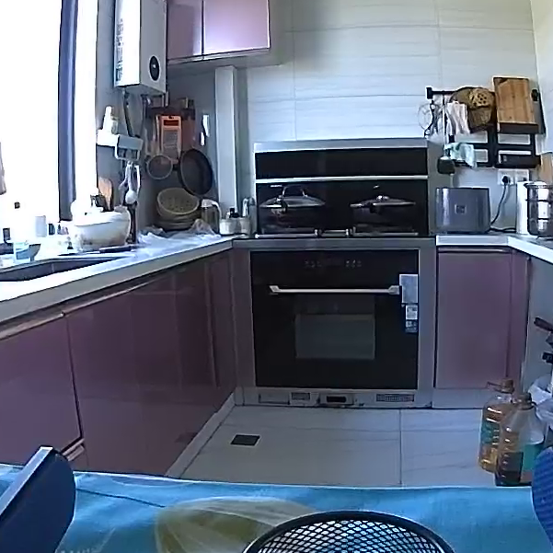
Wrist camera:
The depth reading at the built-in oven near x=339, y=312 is two hundred fifty-six centimetres.
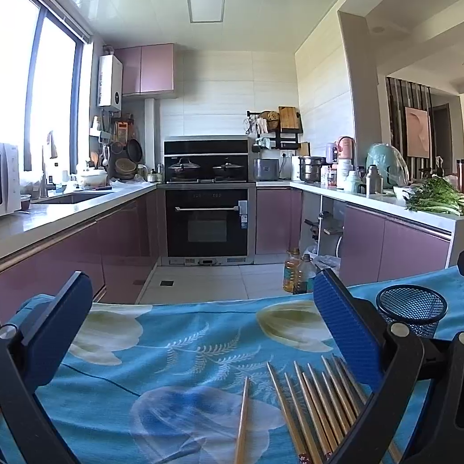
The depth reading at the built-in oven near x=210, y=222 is two hundred fifty-five centimetres.
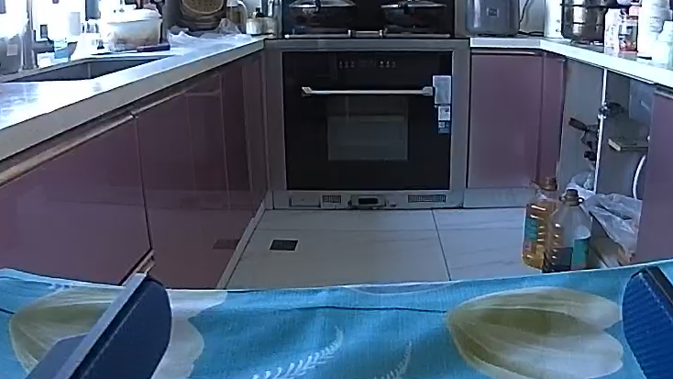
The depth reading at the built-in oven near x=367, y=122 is two hundred fifty-six centimetres.
